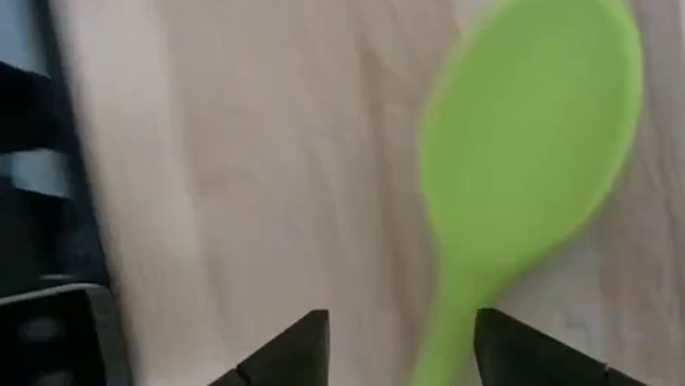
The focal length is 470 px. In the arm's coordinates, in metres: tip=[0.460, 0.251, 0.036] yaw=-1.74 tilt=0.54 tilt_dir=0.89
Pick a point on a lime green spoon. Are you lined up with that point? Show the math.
Lime green spoon: pixel (533, 111)
Where the gripper would land: (440, 303)
Gap right in the image ≈ 0.025 m
Gap up in the image ≈ 0.050 m
Image right, in the arm's axes = (cos(yaw), sin(yaw)) = (cos(-1.74), sin(-1.74)) = (-0.168, -0.986)
Image up, in the arm's axes = (-sin(yaw), cos(yaw)) = (0.986, -0.168)
Move = gap right * image right + gap up * image up = 0.025 * (-0.168, -0.986) + 0.050 * (0.986, -0.168) = (0.045, -0.033) m
Target = tip + move = (0.460, 0.251) + (0.045, -0.033) = (0.505, 0.218) m
Length of the move = sqrt(0.045^2 + (-0.033)^2) = 0.056 m
Lined up (within 0.02 m)? 0.056 >= 0.02, so no
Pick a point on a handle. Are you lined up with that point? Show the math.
Handle: pixel (451, 312)
Where the gripper would land: (440, 303)
Gap right in the image ≈ 0.003 m
Gap up in the image ≈ -0.002 m
Image right, in the arm's axes = (cos(yaw), sin(yaw)) = (cos(-1.74), sin(-1.74)) = (-0.168, -0.986)
Image up, in the arm's axes = (-sin(yaw), cos(yaw)) = (0.986, -0.168)
Move = gap right * image right + gap up * image up = 0.003 * (-0.168, -0.986) + (-0.002) * (0.986, -0.168) = (-0.002, -0.003) m
Target = tip + move = (0.460, 0.251) + (-0.002, -0.003) = (0.458, 0.248) m
Length of the move = sqrt((-0.002)^2 + (-0.003)^2) = 0.004 m
Lined up (within 0.02 m)? 0.004 < 0.02, so yes
